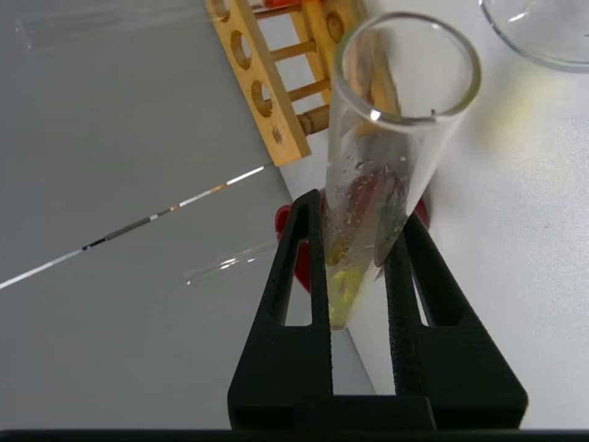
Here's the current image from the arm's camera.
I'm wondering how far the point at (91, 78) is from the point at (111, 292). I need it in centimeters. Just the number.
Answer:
20.8
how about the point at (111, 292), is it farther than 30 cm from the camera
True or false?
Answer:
true
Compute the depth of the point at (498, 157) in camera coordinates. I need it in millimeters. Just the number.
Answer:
223
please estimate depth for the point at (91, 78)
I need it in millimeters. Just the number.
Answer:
389
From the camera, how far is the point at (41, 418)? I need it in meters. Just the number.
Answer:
0.379
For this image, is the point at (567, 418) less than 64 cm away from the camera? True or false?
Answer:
true
